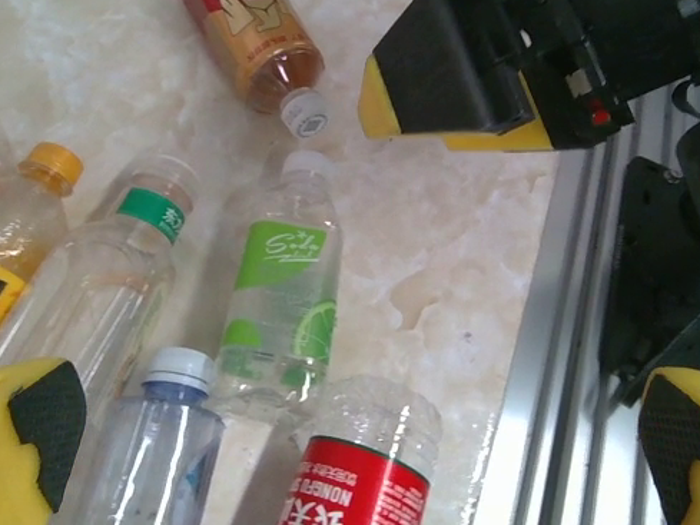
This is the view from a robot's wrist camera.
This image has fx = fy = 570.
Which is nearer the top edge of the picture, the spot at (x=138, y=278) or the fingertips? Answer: the spot at (x=138, y=278)
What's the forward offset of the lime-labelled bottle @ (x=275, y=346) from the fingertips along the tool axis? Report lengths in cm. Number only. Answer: 14.2
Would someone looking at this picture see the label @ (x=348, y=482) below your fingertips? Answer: yes
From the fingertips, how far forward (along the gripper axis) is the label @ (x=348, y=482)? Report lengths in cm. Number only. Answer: 9.3
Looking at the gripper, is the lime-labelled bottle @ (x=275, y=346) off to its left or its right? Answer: left
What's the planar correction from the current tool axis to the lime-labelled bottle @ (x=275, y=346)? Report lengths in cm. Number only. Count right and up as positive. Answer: -4.1, -11.8
